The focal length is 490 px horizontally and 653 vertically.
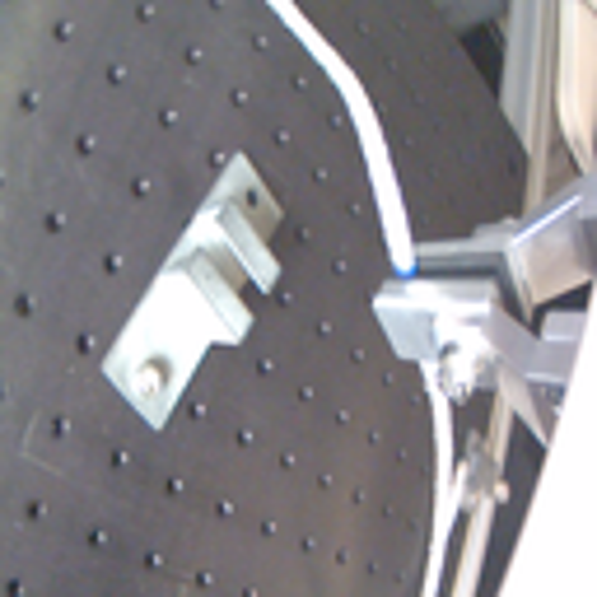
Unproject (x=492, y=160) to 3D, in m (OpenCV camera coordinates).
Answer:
(0.141, -0.073, 0.327)

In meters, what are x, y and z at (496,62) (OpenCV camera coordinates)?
(0.431, -0.375, 0.942)

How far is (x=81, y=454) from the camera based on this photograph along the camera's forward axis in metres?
0.17

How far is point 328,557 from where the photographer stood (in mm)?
233

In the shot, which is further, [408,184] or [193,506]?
[408,184]

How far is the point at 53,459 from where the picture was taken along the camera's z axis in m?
0.16

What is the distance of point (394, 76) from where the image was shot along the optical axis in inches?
10.52

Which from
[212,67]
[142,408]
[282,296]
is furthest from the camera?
[282,296]

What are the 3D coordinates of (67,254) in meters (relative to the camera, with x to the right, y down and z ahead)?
(-0.082, -0.012, 0.165)

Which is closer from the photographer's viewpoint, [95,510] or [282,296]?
[95,510]

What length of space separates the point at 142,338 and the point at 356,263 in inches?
4.51

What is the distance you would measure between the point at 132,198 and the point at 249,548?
0.403 feet

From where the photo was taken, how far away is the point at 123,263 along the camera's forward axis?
0.18 m

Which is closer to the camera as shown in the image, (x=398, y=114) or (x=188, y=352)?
(x=188, y=352)

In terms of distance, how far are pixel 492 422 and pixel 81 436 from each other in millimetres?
295

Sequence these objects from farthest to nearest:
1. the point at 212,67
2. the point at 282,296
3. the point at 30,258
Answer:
the point at 282,296 → the point at 212,67 → the point at 30,258

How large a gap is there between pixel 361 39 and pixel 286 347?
0.437 feet

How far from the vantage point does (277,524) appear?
216 millimetres

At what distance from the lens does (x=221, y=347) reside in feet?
0.66

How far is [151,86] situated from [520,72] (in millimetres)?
379

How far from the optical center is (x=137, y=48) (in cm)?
18.0

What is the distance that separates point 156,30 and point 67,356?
10.4 cm

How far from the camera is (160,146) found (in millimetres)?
186
